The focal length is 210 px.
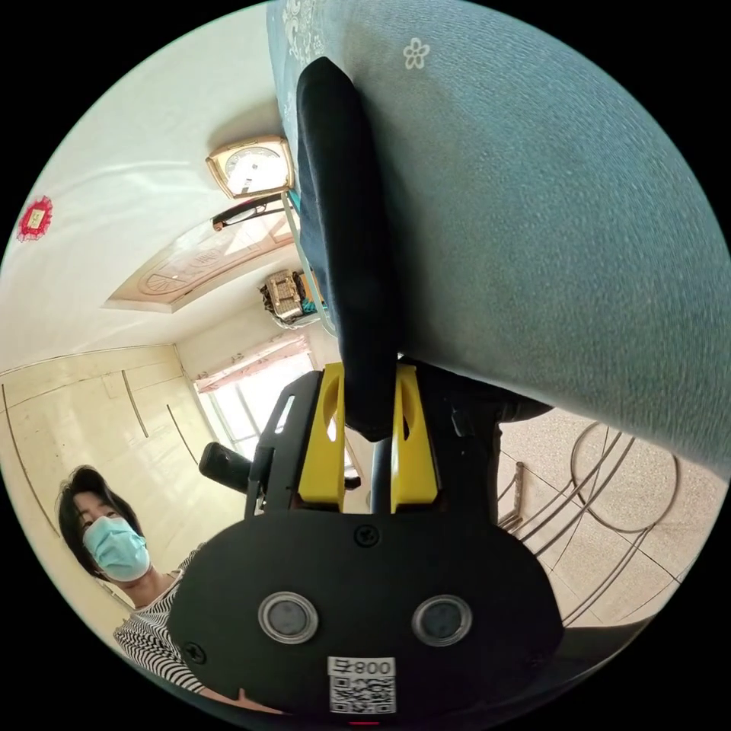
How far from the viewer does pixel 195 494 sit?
99.57 inches

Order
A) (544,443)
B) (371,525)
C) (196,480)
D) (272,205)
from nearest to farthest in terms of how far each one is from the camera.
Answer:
1. (371,525)
2. (544,443)
3. (272,205)
4. (196,480)

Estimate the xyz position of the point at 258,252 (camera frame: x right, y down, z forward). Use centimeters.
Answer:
(-121.3, -130.0, 195.5)

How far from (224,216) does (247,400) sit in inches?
133.48

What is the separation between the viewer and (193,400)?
10.848ft

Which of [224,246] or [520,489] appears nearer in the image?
[520,489]

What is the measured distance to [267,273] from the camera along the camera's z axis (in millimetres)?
2359

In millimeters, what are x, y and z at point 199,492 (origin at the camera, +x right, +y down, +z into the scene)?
(-2928, 2071, 2635)

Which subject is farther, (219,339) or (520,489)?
(219,339)

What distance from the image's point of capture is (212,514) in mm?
2663

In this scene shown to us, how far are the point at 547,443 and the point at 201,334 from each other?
15.078 ft

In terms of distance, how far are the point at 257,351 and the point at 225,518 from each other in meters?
3.239

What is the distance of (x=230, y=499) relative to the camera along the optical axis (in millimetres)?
3297

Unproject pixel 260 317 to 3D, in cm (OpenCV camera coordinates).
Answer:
(-183.3, -91.0, 326.2)

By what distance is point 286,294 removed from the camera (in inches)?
96.83

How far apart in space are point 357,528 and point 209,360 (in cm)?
431.2

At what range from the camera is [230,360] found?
331.3 cm

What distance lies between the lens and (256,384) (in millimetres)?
3660

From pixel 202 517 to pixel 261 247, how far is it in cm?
413.7

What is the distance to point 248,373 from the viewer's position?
3398 mm

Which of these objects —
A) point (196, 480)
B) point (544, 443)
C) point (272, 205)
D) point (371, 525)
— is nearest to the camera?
point (371, 525)

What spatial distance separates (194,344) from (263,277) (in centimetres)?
208.0

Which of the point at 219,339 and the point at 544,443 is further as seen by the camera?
the point at 219,339
